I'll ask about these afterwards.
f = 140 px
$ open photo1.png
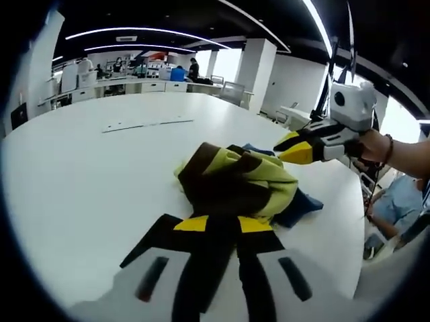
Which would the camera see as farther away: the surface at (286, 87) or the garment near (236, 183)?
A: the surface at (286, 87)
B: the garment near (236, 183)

A

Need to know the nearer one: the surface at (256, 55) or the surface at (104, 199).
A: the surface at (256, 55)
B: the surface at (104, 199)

B

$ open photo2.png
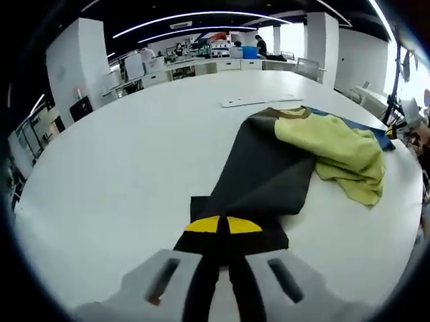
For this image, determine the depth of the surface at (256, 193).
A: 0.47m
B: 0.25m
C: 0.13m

C

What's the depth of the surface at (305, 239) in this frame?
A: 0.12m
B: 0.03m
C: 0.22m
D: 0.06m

A

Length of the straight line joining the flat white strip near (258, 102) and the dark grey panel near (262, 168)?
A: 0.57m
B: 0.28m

B

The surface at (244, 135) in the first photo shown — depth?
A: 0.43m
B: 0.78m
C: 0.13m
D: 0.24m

A

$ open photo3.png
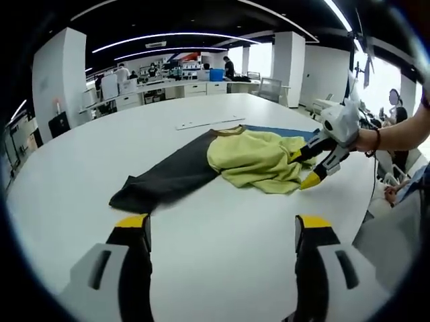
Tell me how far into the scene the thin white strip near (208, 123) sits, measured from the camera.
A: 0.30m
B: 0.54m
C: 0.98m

B

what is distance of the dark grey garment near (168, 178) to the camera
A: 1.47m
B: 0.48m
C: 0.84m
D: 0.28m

D

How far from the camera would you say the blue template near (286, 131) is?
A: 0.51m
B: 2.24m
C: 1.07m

A

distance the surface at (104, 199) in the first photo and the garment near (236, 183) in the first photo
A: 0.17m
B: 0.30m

A

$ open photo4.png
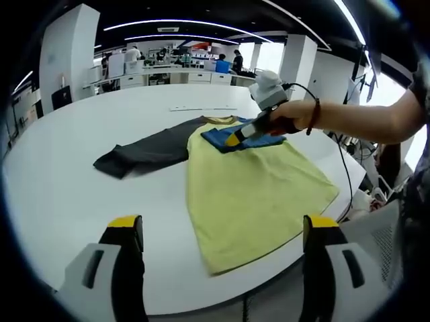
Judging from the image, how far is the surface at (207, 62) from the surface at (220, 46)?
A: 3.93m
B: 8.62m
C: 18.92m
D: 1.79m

A

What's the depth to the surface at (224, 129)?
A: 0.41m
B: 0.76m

A

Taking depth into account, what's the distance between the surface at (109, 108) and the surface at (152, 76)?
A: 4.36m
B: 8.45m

A

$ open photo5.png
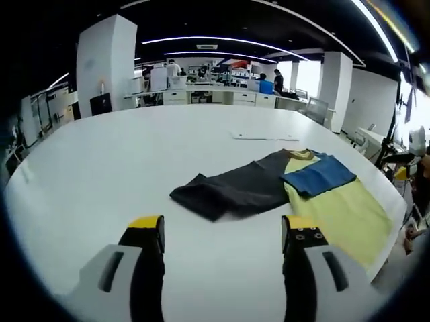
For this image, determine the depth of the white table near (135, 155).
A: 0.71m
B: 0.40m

B

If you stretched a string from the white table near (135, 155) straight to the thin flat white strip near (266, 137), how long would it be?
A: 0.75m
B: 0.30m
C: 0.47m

C

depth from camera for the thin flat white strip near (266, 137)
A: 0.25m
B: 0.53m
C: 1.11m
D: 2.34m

B

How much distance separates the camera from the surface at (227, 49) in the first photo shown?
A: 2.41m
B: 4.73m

B

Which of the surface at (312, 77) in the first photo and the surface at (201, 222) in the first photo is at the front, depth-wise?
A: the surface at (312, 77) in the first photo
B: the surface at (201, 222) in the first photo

B

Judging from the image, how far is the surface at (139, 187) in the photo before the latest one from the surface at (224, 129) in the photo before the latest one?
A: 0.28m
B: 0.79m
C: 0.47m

A

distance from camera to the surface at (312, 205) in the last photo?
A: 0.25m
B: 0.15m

A

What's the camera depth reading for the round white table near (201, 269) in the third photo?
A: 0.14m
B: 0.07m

A

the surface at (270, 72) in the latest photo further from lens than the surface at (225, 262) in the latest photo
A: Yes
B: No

A

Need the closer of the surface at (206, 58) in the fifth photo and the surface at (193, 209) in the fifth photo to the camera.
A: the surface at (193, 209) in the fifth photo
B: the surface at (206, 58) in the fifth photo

A

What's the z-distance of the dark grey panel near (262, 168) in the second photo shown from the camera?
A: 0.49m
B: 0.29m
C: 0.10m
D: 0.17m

D

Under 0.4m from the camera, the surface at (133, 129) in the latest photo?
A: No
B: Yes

A

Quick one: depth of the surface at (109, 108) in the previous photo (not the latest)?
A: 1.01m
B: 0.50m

B

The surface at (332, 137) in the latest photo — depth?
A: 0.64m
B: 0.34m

A

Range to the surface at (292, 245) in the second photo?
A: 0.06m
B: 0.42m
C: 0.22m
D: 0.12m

D

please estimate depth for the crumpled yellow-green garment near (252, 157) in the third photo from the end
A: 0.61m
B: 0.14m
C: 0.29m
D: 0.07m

C

